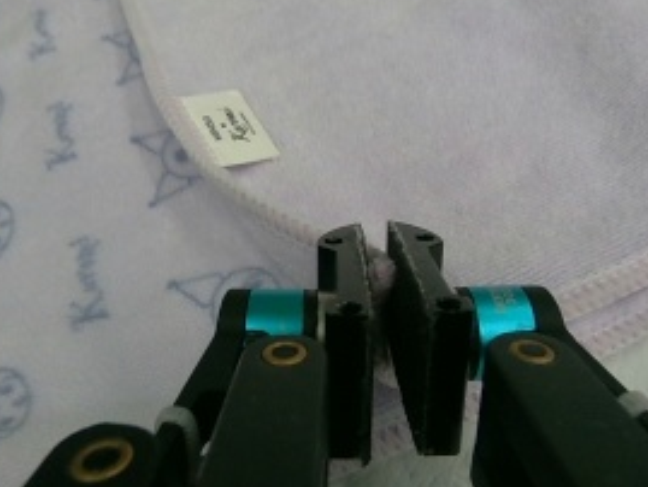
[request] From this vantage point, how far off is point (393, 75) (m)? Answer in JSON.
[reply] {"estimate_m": 0.154}
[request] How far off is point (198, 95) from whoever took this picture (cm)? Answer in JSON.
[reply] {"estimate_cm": 15.9}
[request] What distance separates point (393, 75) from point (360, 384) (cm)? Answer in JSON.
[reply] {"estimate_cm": 10.4}
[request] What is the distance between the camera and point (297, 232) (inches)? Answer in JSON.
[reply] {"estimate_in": 4.3}
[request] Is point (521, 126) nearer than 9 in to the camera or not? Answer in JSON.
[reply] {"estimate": true}
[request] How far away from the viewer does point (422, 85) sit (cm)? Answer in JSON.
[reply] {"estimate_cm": 15.1}
